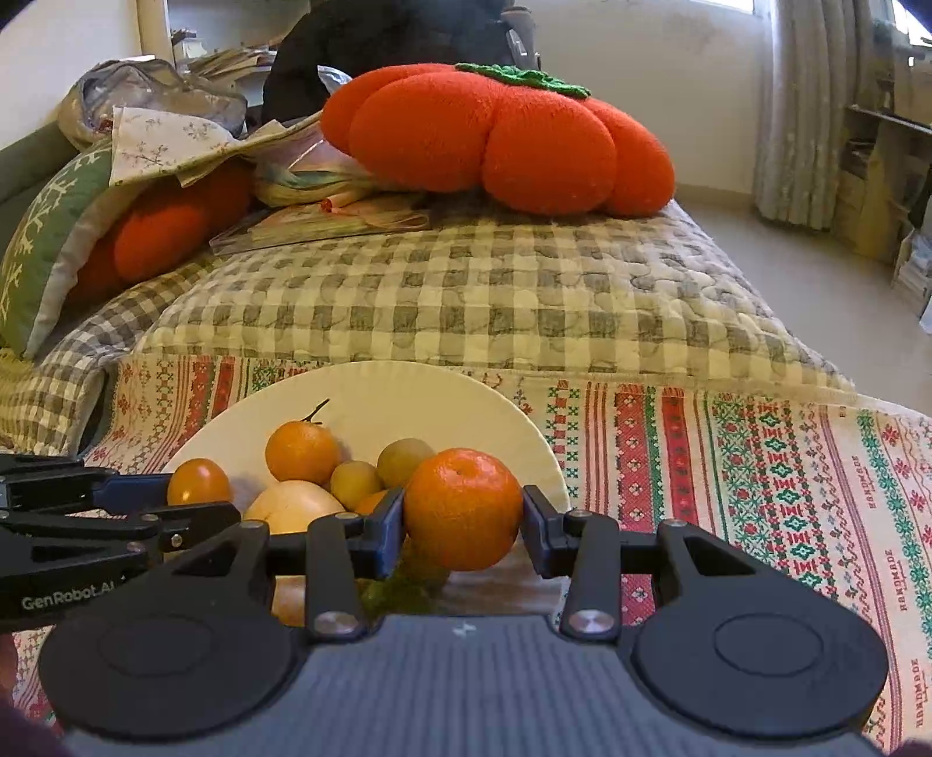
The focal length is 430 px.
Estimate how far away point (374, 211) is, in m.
0.40
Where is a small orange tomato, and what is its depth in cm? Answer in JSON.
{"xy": [198, 482], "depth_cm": 16.5}
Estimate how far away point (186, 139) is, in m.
0.38
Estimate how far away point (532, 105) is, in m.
0.29
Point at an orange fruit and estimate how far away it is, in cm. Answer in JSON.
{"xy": [464, 508], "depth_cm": 11.8}
